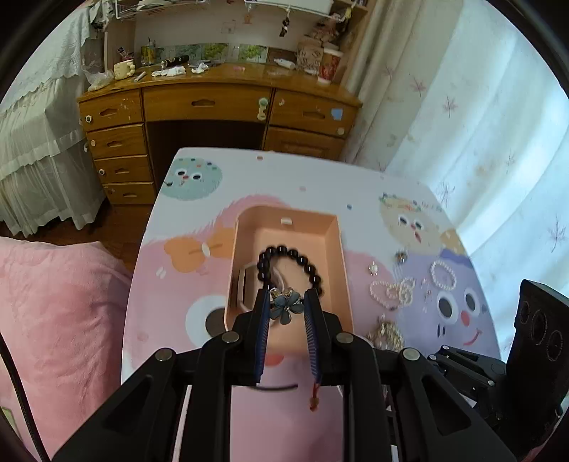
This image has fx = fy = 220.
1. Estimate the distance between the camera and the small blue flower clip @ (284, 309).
approximately 5.1 inches
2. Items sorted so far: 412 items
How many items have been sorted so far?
So far, 412 items have been sorted.
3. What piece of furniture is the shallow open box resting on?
Table
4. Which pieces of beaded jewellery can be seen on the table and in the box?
A dark beaded bracelet and pale beaded bracelets
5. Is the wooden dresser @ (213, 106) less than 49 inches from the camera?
yes
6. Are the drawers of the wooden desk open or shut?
Shut
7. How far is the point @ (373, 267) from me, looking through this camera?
approximately 12.2 inches
